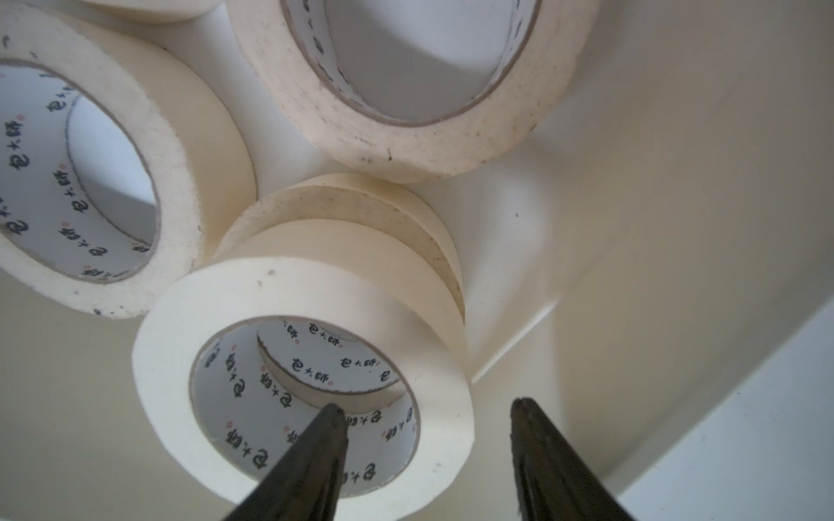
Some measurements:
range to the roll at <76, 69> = 10 centimetres
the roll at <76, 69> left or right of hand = left
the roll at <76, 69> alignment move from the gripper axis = 12 centimetres to the left / 10 centimetres up
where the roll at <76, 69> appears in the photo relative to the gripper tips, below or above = above
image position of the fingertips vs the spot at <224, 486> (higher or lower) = higher
